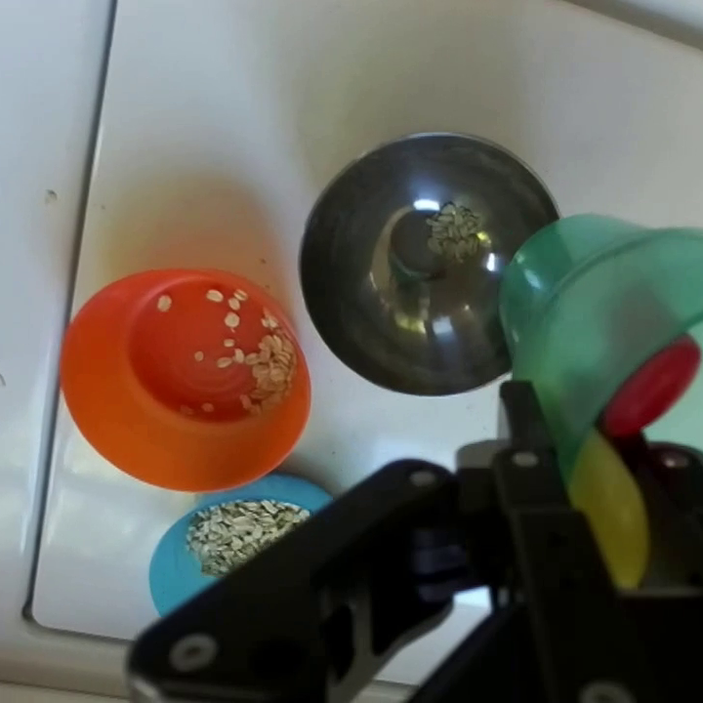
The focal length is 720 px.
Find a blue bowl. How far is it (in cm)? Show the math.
Position in the image: (174, 566)
Opposite edges: (149, 581), (298, 477)
Span in the image = √((298 - 149)² + (581 - 477)²) = 182 px
Physical span ≈ 9.9 cm
Distance = focal length · physical span / span in the image = 720 · 9.9 / 182 = 39.2 cm
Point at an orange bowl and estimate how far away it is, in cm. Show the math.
Position in the image: (170, 443)
Opposite edges: (185, 269), (185, 491)
Span in the image = 491 - 269 = 222 px
Physical span ≈ 11.4 cm
Distance = focal length · physical span / span in the image = 720 · 11.4 / 222 = 37.0 cm
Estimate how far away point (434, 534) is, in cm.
11.7
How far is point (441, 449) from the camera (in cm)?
42.4
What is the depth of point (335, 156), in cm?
35.7
